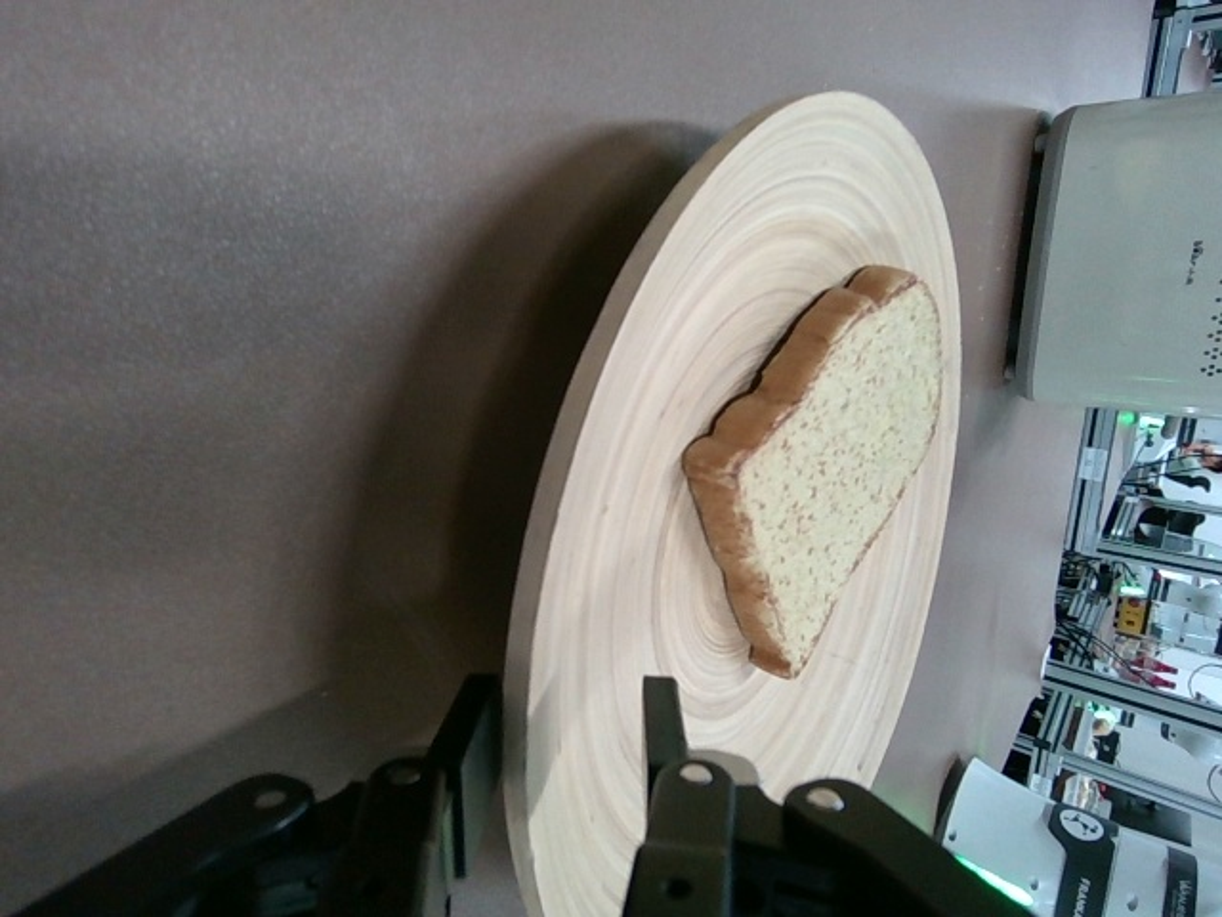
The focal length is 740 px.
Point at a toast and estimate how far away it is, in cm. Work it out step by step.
Pixel: (839, 459)
Edges: (725, 592), (908, 273)
Size in the image = sqrt((908 - 725)**2 + (592 - 273)**2) = 368 px
True size ~ 13.4 cm
Depth = focal length * true size / size in the image = 740 * 13.4 / 368 = 26.9 cm
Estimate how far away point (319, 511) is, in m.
0.149
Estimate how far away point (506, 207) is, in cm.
17.5
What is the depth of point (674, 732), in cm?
13.6
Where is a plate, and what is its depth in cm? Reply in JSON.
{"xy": [650, 480], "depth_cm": 20.6}
